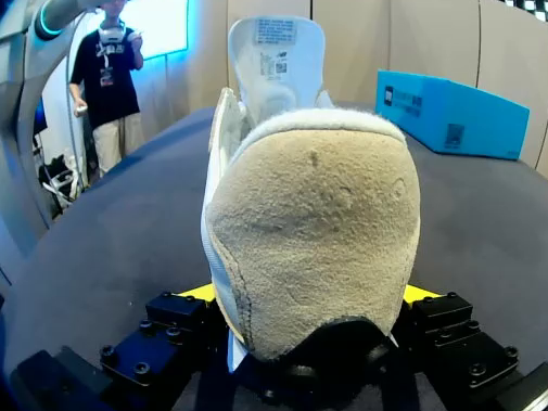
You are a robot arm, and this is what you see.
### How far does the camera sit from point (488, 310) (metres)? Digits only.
0.094

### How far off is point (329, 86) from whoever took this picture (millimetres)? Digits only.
1467

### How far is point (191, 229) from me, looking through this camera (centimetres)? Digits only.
21.0

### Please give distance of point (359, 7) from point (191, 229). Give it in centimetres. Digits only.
185.8

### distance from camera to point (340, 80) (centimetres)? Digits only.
145.0

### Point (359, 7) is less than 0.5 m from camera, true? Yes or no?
No

